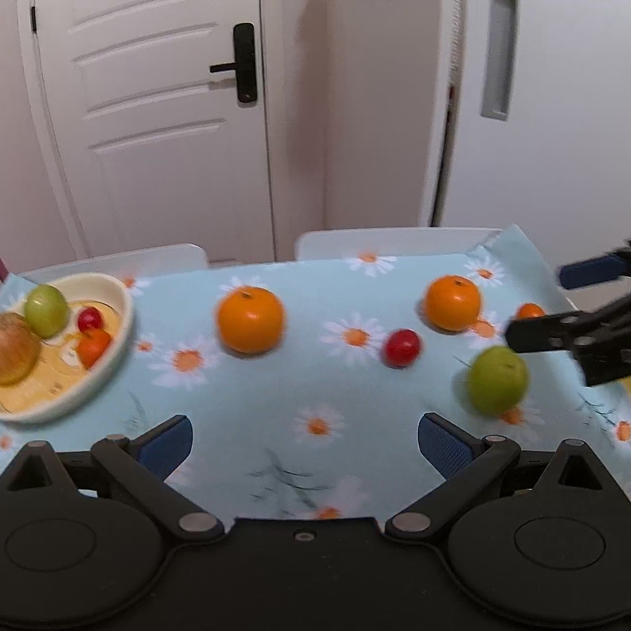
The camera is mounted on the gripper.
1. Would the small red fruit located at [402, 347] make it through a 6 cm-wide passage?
yes
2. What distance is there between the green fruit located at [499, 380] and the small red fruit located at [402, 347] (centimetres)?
About 8.5 cm, straight-line.
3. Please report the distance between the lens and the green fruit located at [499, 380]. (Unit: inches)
It's 9.3 in away.
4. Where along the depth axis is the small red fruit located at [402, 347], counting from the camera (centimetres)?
It's roughly 28.9 cm from the lens.
